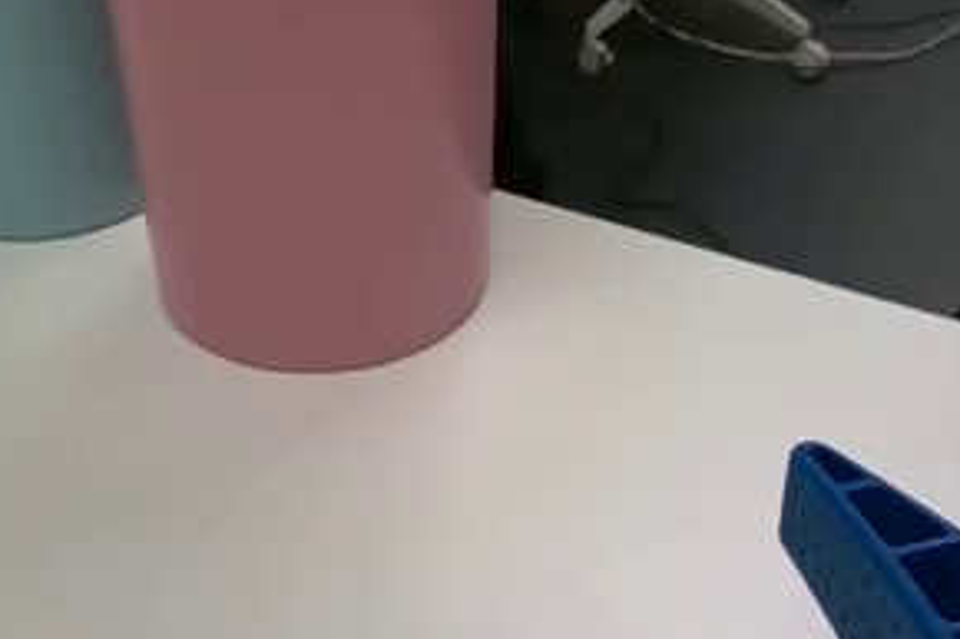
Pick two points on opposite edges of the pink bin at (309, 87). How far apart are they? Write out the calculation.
Real size ~ 14.4 cm
Opposite edges: (120, 52), (494, 52)
Size in the image = 494 - 120 = 374 px
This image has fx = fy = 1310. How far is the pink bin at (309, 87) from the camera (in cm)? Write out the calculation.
Distance from the camera = focal length * real size / size in the image = 1310 * 14.4 / 374 = 50.4 cm
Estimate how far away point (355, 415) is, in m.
0.51
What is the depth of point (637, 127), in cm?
235.8
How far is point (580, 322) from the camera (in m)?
0.55
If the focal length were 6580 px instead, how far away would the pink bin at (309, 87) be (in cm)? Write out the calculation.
Distance from the camera = focal length * real size / size in the image = 6580 * 14.4 / 374 = 253.3 cm
